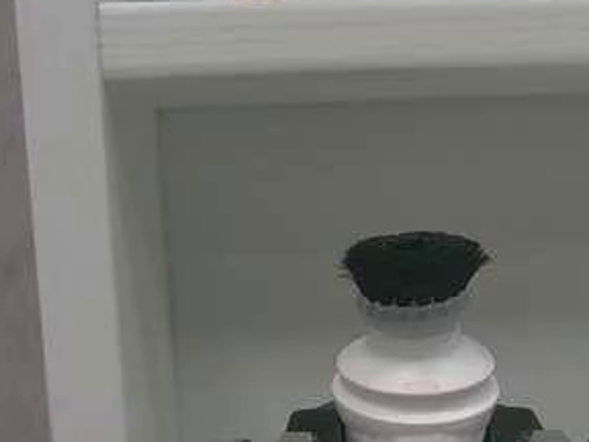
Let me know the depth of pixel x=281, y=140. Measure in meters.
0.287 m
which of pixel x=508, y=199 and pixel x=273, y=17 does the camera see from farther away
pixel x=508, y=199
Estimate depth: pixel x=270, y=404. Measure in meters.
0.294 m
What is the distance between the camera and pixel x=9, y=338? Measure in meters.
0.303 m
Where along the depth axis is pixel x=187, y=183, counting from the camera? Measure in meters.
0.288 m
